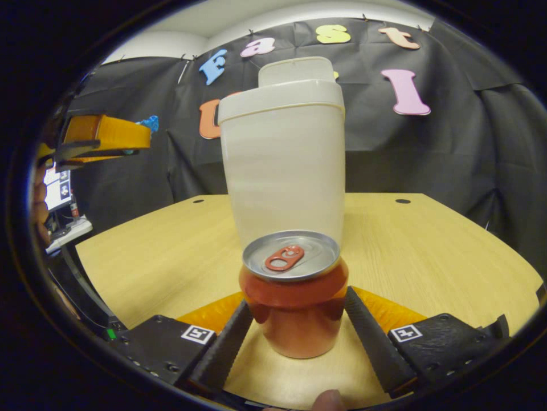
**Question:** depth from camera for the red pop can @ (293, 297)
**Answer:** Close to 79 mm.

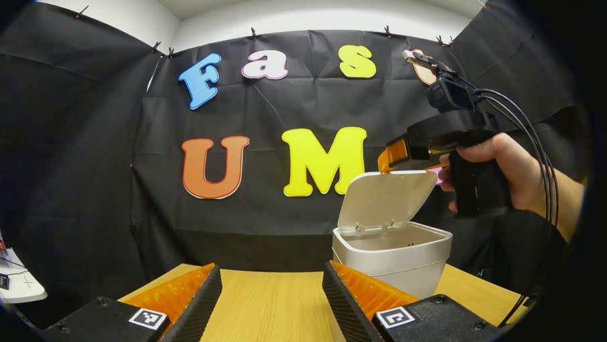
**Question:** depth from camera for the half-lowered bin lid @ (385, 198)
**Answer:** Close to 398 mm.

